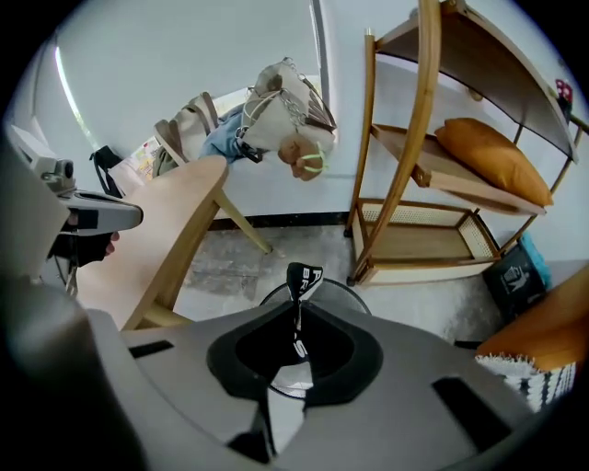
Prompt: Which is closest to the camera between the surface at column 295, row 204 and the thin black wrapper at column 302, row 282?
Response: thin black wrapper at column 302, row 282

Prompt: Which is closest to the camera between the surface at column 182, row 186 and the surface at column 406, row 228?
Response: surface at column 182, row 186

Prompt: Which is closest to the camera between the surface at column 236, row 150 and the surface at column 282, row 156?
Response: surface at column 282, row 156

